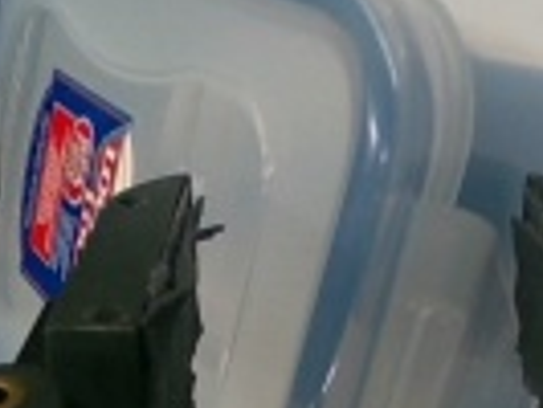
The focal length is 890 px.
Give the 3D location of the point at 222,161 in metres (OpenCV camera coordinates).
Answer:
(-0.006, -0.006, 0.115)

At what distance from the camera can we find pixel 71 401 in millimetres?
71

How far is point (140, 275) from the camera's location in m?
0.078

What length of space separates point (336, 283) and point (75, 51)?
10.1 centimetres

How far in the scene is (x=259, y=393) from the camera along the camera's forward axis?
0.311ft

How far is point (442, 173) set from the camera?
8.9 centimetres

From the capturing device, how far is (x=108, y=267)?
0.080m

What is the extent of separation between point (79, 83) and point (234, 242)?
76 mm

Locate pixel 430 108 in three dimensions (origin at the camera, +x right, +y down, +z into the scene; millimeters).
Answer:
(16, -10, 89)

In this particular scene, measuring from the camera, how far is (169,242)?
3.35 inches

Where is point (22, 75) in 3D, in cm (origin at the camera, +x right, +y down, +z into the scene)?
(-5.1, -2.7, 18.5)

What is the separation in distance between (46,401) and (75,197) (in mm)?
106

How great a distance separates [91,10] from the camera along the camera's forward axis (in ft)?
0.540

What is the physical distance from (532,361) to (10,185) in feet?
0.418

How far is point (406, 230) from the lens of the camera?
88mm

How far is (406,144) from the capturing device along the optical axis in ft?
0.284
